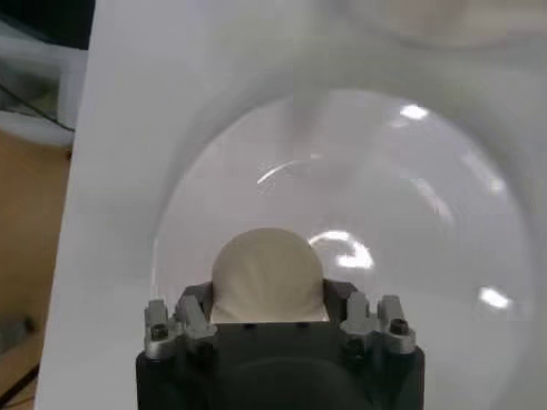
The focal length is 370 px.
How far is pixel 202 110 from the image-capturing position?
1.062 feet

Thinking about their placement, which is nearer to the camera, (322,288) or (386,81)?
(322,288)

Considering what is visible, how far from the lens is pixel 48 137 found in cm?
86.6

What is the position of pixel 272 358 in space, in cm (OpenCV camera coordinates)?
(-0.1, 6.0, 14.2)

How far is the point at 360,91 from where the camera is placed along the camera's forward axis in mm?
299

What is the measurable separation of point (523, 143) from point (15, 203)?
1.250m

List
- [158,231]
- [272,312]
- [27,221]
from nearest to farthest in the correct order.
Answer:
[272,312] < [158,231] < [27,221]

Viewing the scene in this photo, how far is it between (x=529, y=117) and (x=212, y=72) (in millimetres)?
283

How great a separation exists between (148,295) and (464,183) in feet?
0.950

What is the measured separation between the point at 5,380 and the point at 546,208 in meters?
1.407

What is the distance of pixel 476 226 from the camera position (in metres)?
0.317

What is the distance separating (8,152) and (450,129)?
4.007ft

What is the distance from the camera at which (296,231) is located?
32.3 centimetres

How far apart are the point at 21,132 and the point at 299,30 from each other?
2.712 ft

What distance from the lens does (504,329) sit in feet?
1.035

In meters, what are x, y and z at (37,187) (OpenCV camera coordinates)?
(-0.713, -0.052, 1.075)

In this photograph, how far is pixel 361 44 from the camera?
327 millimetres

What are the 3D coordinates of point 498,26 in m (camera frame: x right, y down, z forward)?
(0.197, -0.156, 0.329)

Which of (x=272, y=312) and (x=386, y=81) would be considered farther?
(x=386, y=81)

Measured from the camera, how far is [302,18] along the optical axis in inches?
12.80

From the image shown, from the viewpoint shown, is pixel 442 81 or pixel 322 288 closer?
pixel 322 288

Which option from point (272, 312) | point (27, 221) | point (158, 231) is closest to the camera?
point (272, 312)

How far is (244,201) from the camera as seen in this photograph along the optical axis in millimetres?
318
